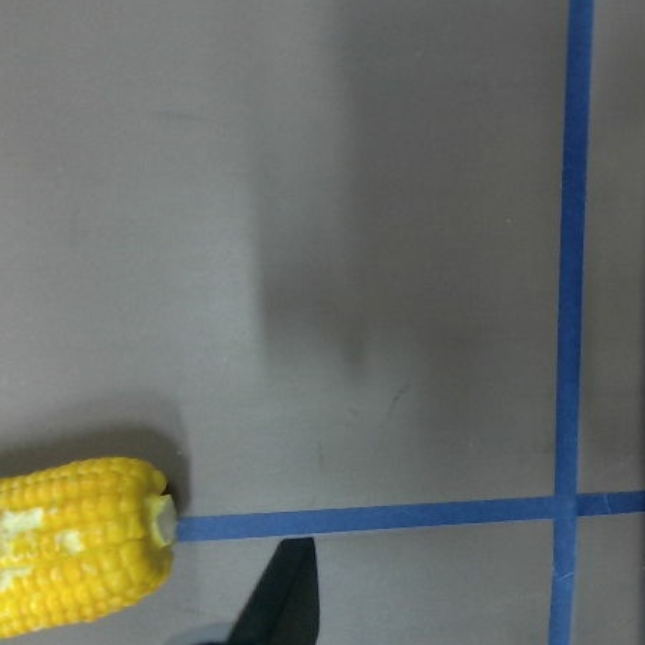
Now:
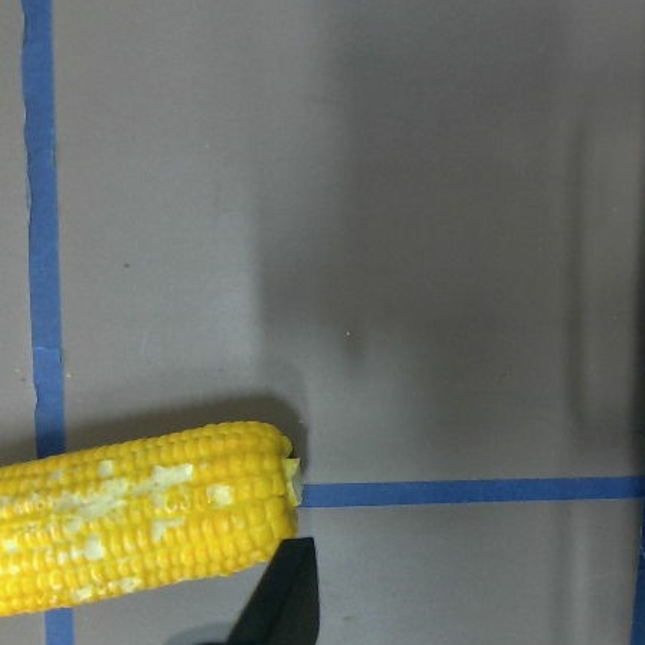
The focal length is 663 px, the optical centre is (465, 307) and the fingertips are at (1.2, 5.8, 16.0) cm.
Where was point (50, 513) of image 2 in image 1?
out of view
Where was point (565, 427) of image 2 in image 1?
[467, 449]
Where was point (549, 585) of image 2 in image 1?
[458, 611]
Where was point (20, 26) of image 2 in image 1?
out of view
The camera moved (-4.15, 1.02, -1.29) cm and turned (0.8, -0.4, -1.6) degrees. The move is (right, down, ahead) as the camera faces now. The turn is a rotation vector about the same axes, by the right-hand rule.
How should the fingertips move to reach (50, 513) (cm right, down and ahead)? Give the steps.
Match in image 1: out of view, so can't triangulate
Depth ~ 20.5 cm
Right of the camera = (x - centre x) * depth / focal length = (50 - 465) * 20.5 / 663 = -12.8 cm
Down from the camera = (y - centre y) * depth / focal length = (513 - 307) * 20.5 / 663 = 6.4 cm
Offset = (right, down, depth) - fingertips = (-12.8, 6.4, 20.5) - (1.2, 5.8, 16.0) = (-14.0, 0.6, 4.5) cm
Would the fingertips close on that exact spot? no
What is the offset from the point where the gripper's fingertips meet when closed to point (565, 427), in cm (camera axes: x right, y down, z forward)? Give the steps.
Match in image 1: (467, 449)
Lens distortion: small
Without the rotation = (467, 449) rotated by (-0.8, 0.4, 1.6) degrees = (468, 459)
Shift in x = 468 - 565 = -97 px
Pixels from centre = 468 - 465 = 3 px
Depth = (focal length * move right - pixels from centre * move ahead) / shift = (663 * (-4.15) - 3 * (-1.29)) / (-97) = (-2751.45 - (-3.87)) / (-97) = -2747.58 / (-97) = 28.3 cm
Right of the camera = (x - centre x) * depth / focal length = (565 - 465) * 28.3 / 663 = 4.3 cm
Down from the camera = (y - centre y) * depth / focal length = (427 - 307) * 28.3 / 663 = 5.1 cm
Offset = (right, down, depth) - fingertips = (4.3, 5.1, 28.3) - (1.2, 5.8, 16.0) = (3.1, -0.7, 12.3) cm
Would the fingertips close on that exact spot? no
